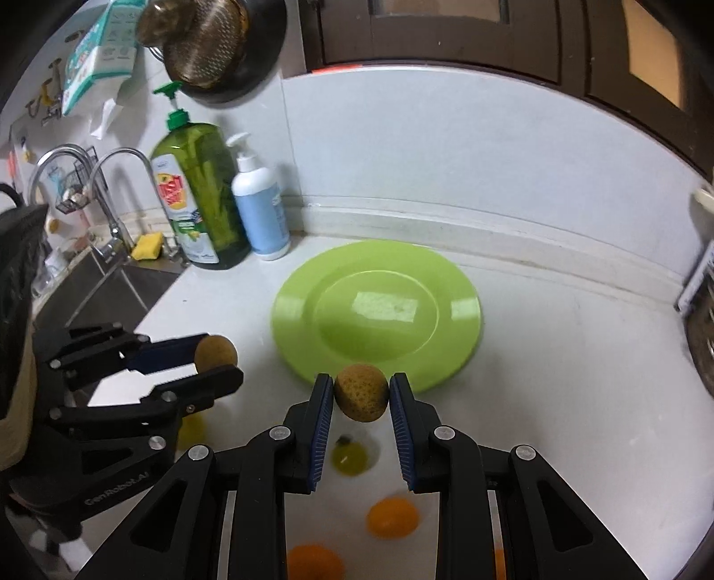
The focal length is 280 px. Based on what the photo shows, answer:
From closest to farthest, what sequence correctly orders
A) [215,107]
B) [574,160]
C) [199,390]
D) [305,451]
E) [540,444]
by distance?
[305,451]
[199,390]
[540,444]
[574,160]
[215,107]

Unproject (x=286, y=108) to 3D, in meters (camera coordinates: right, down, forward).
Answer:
(-0.100, -0.266, 0.293)

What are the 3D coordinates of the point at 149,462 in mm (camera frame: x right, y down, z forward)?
(-70, 52, 60)

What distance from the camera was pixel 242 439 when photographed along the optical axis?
206mm

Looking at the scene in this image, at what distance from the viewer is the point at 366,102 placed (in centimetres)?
26.7

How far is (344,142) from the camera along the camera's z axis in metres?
0.315

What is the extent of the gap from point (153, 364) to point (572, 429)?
32.7cm

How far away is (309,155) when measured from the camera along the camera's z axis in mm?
341

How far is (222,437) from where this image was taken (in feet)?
0.680

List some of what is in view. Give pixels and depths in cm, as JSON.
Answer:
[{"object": "table", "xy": [558, 379], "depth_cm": 21.9}]

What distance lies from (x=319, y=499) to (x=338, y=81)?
42.7 cm

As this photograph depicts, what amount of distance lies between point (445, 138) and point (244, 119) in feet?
0.937

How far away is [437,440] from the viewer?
70mm

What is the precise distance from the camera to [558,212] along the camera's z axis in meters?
0.283

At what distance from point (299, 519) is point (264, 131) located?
1.492 feet

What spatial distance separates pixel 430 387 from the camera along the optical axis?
233 millimetres

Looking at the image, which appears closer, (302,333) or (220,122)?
(302,333)

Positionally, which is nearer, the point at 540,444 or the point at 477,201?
the point at 540,444
